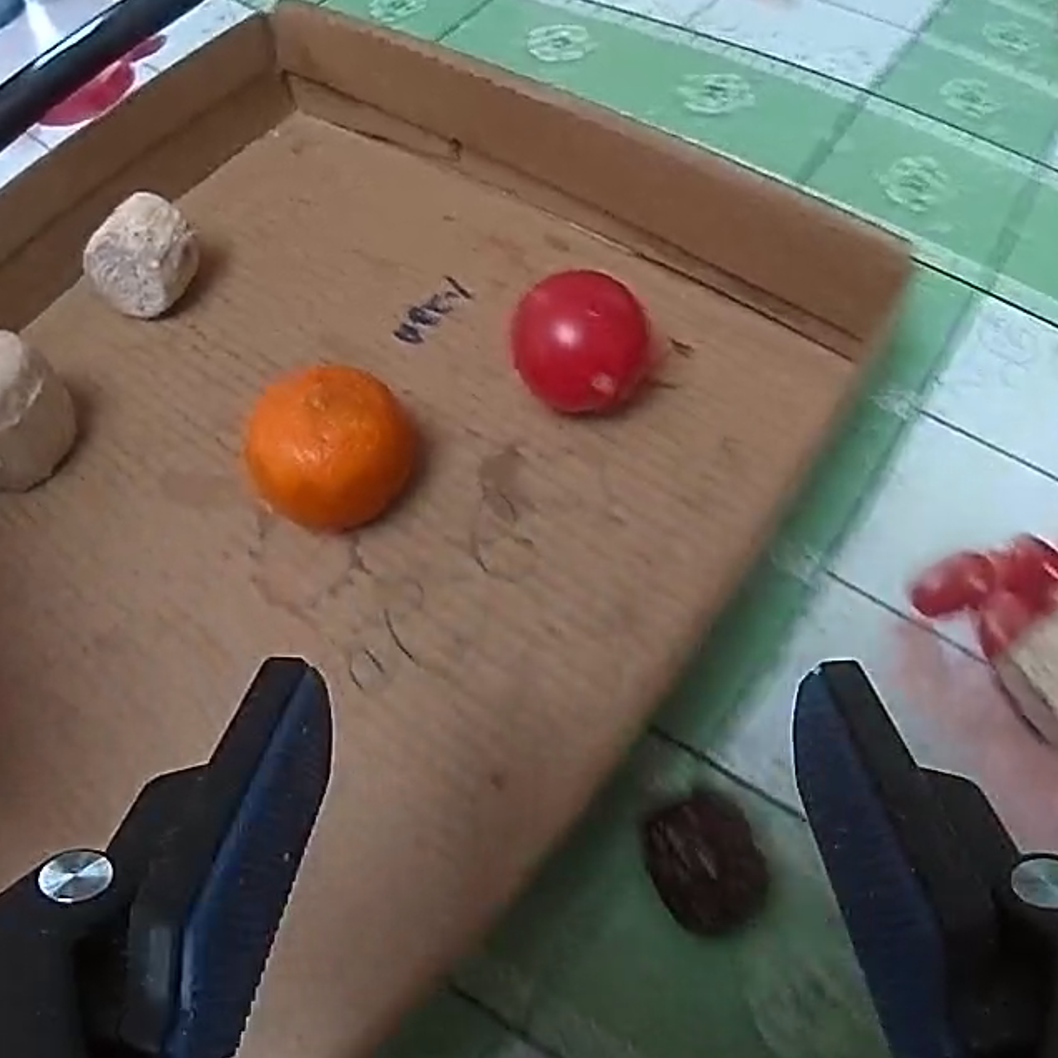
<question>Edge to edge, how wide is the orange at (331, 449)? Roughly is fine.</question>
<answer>Roughly 3 centimeters</answer>
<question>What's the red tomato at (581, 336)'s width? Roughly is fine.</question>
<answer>Roughly 3 centimeters</answer>
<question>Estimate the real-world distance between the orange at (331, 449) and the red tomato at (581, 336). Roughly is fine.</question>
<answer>Roughly 5 centimeters</answer>
